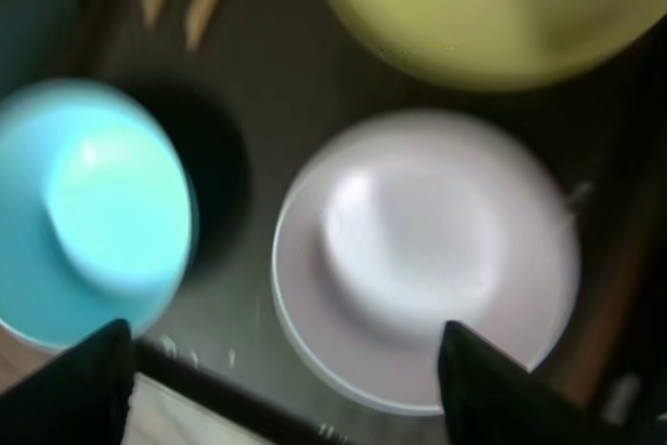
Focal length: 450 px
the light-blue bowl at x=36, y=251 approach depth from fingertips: 5.2 inches
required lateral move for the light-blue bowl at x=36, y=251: left
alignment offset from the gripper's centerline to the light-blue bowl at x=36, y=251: 5.2 inches to the left; 2.2 inches down
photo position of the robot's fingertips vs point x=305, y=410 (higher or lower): higher
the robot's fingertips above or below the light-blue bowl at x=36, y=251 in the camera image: below
